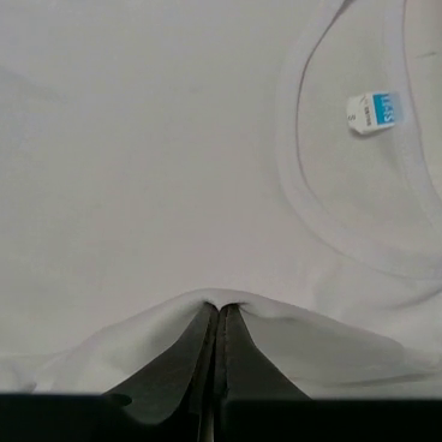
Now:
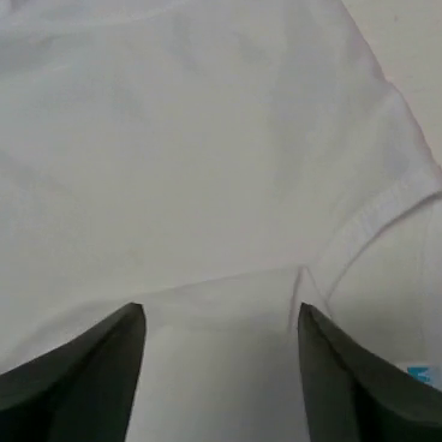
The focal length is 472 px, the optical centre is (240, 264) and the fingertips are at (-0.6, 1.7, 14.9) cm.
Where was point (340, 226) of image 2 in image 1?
[317, 2]
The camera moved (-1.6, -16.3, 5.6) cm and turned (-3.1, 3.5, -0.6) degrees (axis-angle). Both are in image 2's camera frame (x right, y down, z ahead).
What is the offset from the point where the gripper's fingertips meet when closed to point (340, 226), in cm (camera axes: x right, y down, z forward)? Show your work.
Match in image 1: (317, 2)
Lens distortion: small
With the camera's turn undone = (317, 2) rotated by (3.1, -3.5, 0.6) degrees = (293, -29)
Shift in y = -29 - 226 = -255 px
Pixels from centre = -29 - 264 = -293 px
Depth = (focal length * move down - pixels from centre * move ahead) / shift = (472 * (-16.3) - (-293) * 5.6) / (-255) = (-7693.6 - (-1640.8)) / (-255) = -6052.8 / (-255) = 23.7 cm
Right of the camera = (x - centre x) * depth / focal length = (340 - 240) * 23.7 / 472 = 5.0 cm
Down from the camera = (y - centre y) * depth / focal length = (226 - 264) * 23.7 / 472 = -1.9 cm
Offset = (right, down, depth) - fingertips = (5.0, -1.9, 23.7) - (-0.6, 1.7, 14.9) = (5.6, -3.6, 8.8) cm
Between the fingers? no
